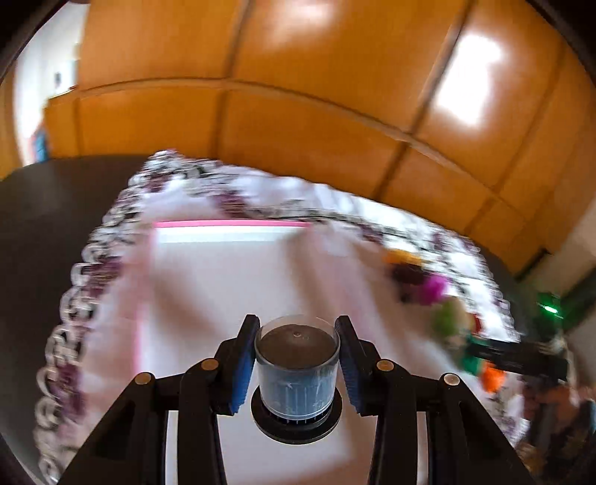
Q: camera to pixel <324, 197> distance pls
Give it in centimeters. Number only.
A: 40.9
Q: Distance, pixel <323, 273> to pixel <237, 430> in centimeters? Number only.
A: 20.4
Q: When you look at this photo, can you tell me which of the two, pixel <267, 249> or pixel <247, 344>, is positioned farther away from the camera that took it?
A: pixel <267, 249>
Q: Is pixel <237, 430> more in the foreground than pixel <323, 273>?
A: yes
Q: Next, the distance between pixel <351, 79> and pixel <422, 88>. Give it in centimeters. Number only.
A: 15.4
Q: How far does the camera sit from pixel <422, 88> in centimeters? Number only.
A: 30.8
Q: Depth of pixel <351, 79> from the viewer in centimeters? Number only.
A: 31.3
